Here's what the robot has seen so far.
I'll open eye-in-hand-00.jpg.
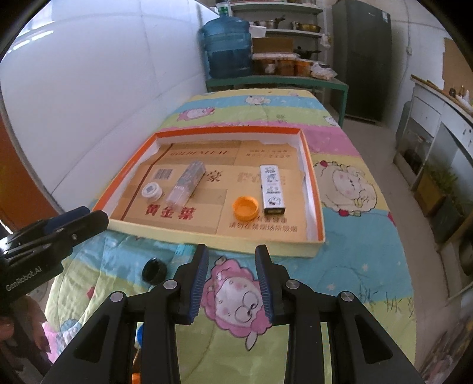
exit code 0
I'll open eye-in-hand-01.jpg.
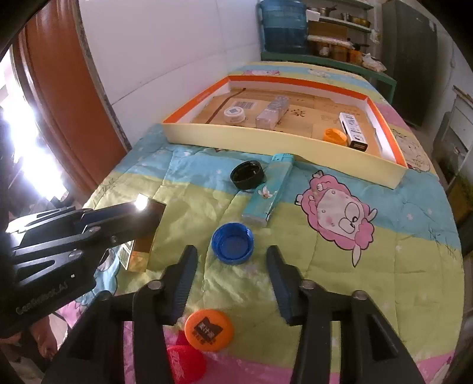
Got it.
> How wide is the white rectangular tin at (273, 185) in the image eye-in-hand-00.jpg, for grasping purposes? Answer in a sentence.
I'd put it at 2.5 cm.
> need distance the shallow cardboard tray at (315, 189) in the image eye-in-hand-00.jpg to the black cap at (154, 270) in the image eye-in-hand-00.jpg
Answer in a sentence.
That's roughly 20.0 cm.
